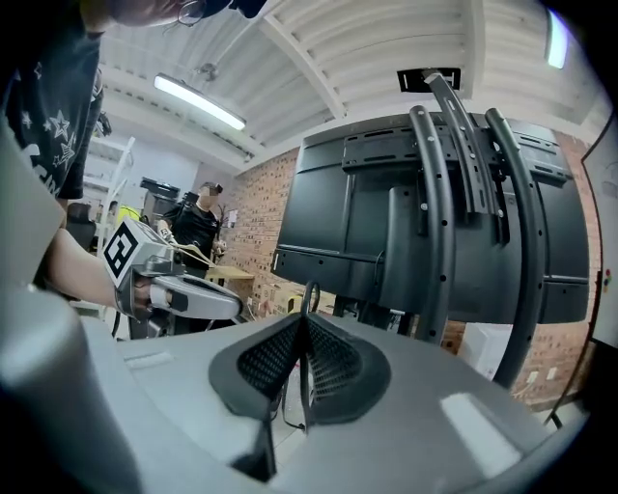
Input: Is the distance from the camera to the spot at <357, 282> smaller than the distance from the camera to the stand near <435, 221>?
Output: No.
